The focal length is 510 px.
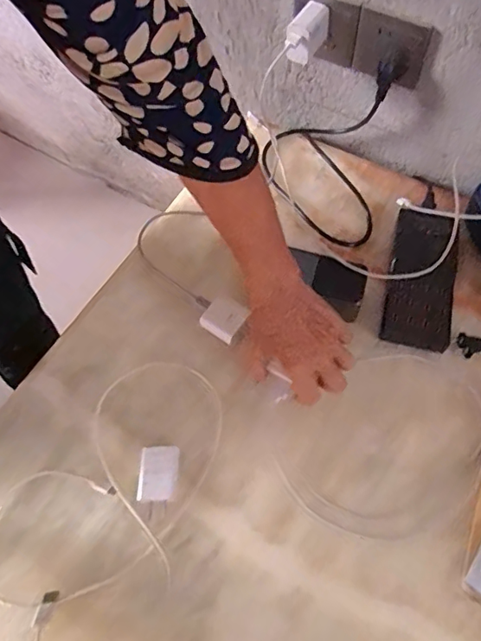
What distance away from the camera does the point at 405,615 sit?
0.464 m

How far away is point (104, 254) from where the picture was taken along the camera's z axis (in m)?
1.352

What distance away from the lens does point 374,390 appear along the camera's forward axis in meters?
0.546

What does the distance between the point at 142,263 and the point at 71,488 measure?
0.249m

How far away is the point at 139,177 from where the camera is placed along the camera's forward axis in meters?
1.193

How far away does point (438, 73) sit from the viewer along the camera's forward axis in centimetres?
55.1

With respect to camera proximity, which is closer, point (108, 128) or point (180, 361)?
point (180, 361)

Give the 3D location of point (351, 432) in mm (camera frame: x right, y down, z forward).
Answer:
(115, 112, 534)

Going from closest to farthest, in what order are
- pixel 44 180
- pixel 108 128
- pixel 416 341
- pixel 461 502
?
pixel 461 502
pixel 416 341
pixel 108 128
pixel 44 180

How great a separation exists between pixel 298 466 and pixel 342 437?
5.4cm

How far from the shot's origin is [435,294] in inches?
22.37

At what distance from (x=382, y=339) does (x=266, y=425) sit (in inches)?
6.29

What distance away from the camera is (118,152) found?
115.7cm

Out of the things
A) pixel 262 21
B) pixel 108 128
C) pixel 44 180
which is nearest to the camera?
pixel 262 21

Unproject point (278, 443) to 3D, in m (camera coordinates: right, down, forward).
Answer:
(0.039, 0.120, 0.529)

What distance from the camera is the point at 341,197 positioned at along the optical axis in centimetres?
65.2

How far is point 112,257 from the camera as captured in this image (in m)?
1.355

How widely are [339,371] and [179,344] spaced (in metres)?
0.185

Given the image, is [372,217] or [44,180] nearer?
[372,217]

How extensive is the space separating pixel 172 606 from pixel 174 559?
0.035 metres

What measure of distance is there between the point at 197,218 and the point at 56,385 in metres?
0.253

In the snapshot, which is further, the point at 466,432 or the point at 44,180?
the point at 44,180

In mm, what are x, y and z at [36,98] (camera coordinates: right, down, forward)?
(-452, -496, 1118)
